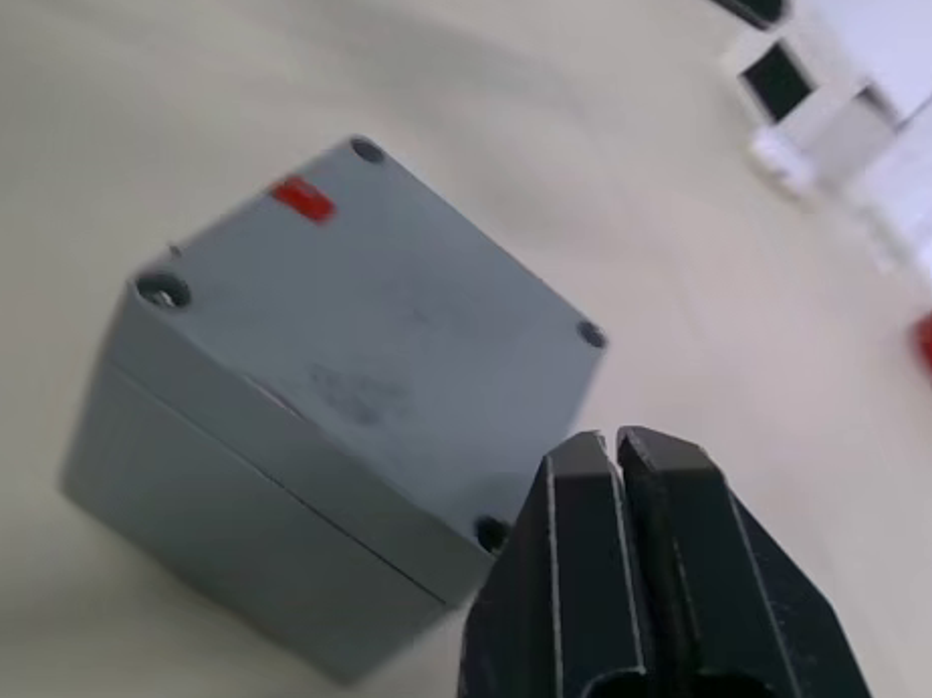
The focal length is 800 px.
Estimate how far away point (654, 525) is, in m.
0.077
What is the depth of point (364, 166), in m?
0.154
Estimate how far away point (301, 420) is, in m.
0.108
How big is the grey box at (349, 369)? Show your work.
Actual size ≈ 8.6 cm
Edges: (195, 585), (460, 216)
Apparent size = √((460 − 195)² + (585 − 216)²) = 454 px
